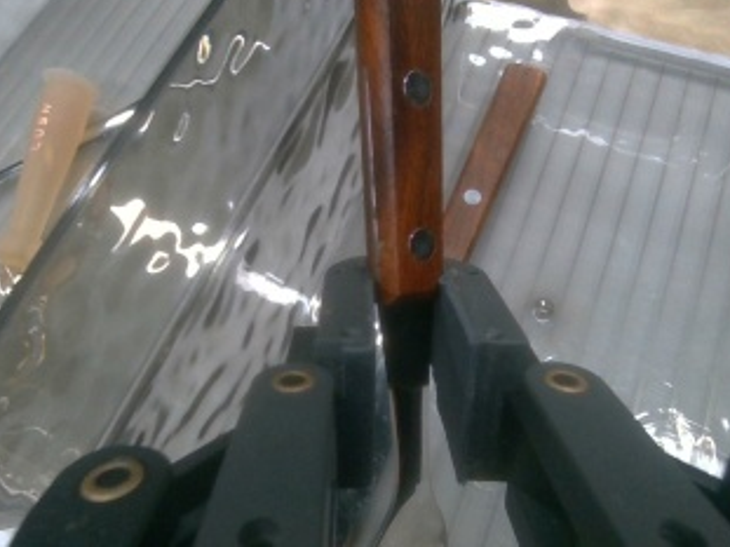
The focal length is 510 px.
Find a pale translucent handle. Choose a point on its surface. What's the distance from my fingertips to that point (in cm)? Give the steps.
Where the fingertips would meet: pixel (396, 295), depth: about 11.2 cm
Pale translucent handle: pixel (48, 149), depth: about 19.5 cm
Forward = object depth - fingertip depth = 19.5 - 11.2 = 8.3 cm
Right of the fingertips: about -12.7 cm
Down from the fingertips: about -5.1 cm
Straight-line distance = sqrt(forward^2 + right^2 + down^2) = sqrt(8.3^2 + (-12.7)^2 + (-5.1)^2) = 16.0 cm
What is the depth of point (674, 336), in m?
0.17
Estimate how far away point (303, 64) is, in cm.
19.3
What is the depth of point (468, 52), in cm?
21.5
